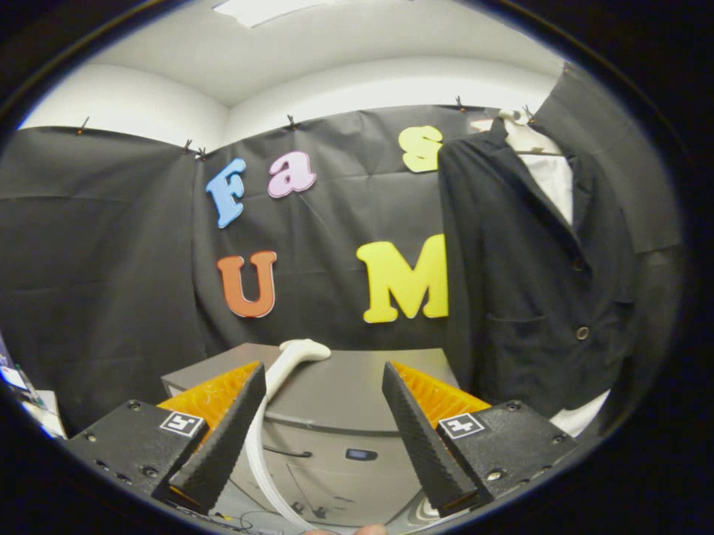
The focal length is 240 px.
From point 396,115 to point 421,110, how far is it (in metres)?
0.121

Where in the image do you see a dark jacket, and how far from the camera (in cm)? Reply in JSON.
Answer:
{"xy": [526, 282], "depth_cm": 28.0}

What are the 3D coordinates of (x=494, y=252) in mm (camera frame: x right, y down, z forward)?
(205, -26, 312)

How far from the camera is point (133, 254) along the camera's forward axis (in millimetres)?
587

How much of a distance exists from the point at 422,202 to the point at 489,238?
1.644 feet

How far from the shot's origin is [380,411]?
0.856 ft

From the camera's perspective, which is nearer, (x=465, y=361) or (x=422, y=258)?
(x=465, y=361)

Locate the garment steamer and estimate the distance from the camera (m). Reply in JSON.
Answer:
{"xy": [285, 371], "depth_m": 0.341}

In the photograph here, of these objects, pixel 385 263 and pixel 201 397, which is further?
pixel 385 263

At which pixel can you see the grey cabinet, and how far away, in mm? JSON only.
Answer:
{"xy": [355, 394], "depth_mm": 316}

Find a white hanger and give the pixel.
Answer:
(521, 130)

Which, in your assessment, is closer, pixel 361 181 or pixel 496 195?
pixel 496 195

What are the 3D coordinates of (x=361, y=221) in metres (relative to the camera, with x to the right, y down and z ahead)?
(0.016, -0.181, 0.805)

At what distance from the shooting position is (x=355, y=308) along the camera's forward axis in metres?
0.811

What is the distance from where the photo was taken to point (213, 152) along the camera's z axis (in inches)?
35.49

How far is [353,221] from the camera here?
0.812m

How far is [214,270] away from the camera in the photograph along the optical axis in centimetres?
88.8

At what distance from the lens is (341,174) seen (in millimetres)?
823

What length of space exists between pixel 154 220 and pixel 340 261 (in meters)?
0.777

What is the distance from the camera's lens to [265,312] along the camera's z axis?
0.869 m

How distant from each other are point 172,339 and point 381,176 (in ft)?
3.579
